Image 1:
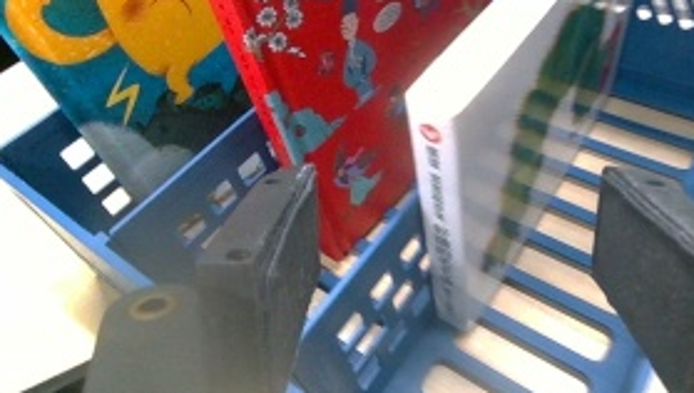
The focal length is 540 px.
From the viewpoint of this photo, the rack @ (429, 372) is 0.228 m away.
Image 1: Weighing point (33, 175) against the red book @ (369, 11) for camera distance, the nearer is the red book @ (369, 11).
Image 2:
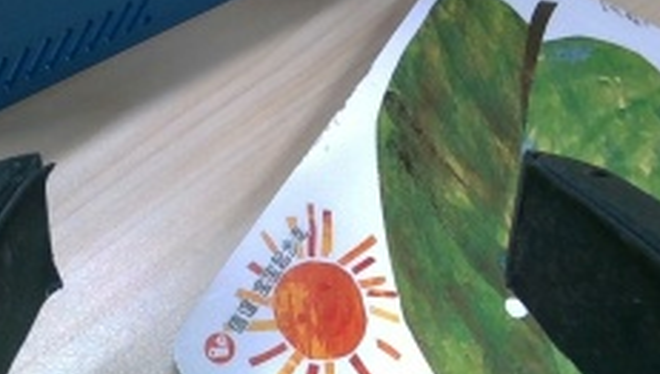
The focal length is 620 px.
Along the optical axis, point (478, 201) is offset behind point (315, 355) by 0.028 m.
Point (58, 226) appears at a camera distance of 0.153 m.
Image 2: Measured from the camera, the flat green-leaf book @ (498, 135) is 0.188 m away.
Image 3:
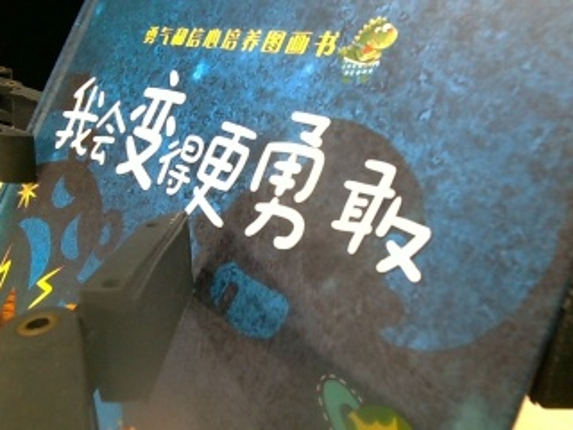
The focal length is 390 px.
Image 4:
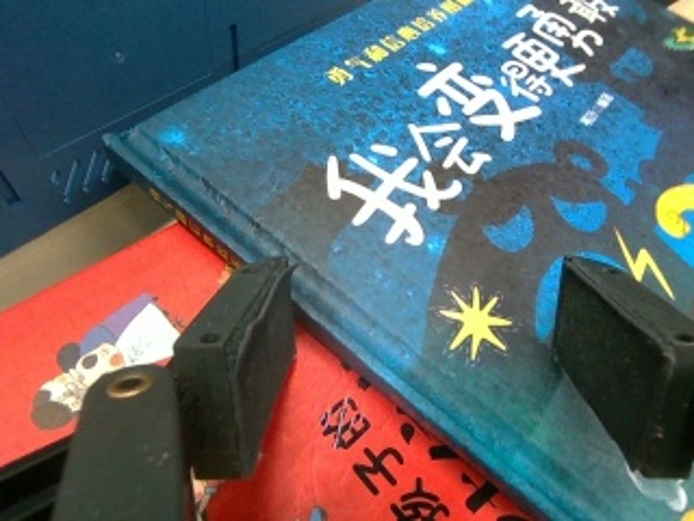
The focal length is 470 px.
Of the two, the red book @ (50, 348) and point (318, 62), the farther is point (318, 62).
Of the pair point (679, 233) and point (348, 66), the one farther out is point (348, 66).
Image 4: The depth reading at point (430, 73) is 0.156 m.
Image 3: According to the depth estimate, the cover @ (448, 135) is 0.082 m from the camera.
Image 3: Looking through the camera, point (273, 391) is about 0.077 m away.
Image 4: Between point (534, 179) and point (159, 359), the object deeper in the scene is point (534, 179).
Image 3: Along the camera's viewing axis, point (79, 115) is 0.165 m out.
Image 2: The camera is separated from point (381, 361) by 0.151 m.
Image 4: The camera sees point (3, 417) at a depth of 0.097 m.
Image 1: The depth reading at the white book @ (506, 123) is 0.170 m.
